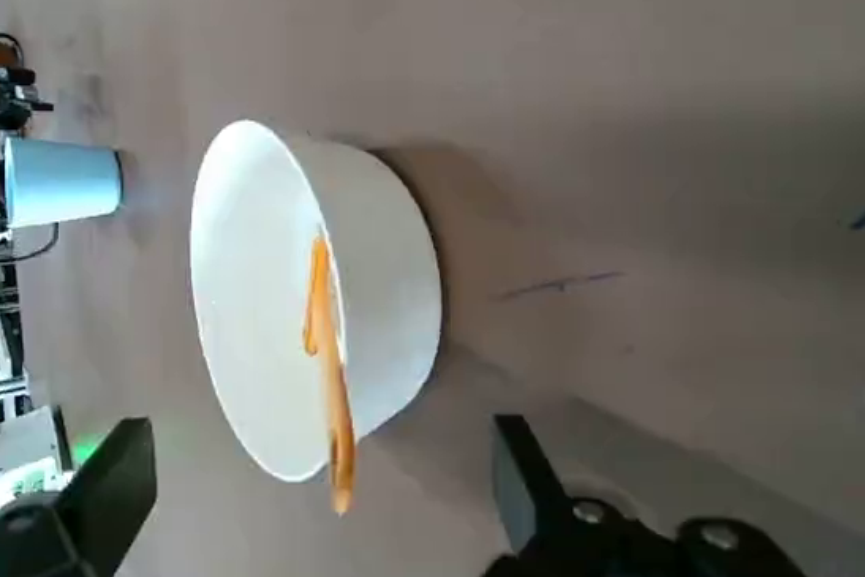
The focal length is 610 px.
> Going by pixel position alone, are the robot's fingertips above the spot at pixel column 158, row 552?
yes
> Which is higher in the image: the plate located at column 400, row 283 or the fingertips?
the plate located at column 400, row 283
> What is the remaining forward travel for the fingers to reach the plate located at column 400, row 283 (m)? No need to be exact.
about 0.02 m
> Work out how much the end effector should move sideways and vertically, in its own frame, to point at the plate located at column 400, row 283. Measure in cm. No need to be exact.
right by 2 cm; up by 3 cm
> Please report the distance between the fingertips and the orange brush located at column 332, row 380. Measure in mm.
about 13 mm
